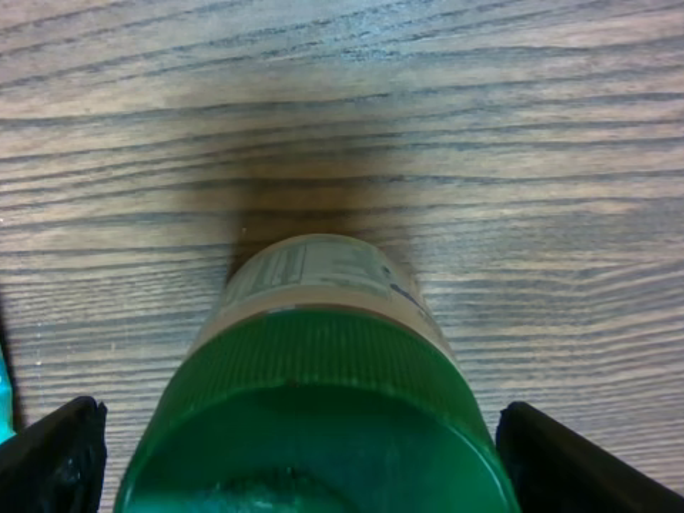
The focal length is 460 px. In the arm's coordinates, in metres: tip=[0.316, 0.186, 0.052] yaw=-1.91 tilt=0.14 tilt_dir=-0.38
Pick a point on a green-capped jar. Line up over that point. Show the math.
Green-capped jar: pixel (319, 419)
Going straight down, the gripper lands at: (313, 310)
Error right in the image ≈ 0.001 m
Error up in the image ≈ 0.019 m (measured parallel to the ground, though from here the point appears below the landing spot)
Image right, in the arm's axes = (cos(yaw), sin(yaw)) = (cos(-1.91), sin(-1.91)) = (-0.333, -0.943)
Image up, in the arm's axes = (-sin(yaw), cos(yaw)) = (0.943, -0.333)
Move = error right * image right + error up * image up = 0.001 * (-0.333, -0.943) + 0.019 * (0.943, -0.333) = (0.018, -0.007) m
New position = tip + move = (0.316, 0.186) + (0.018, -0.007) = (0.334, 0.179) m
Length of the move = sqrt(0.018^2 + (-0.007)^2) = 0.019 m
Lined up already (within 0.02 m)? 0.019 < 0.02, so yes
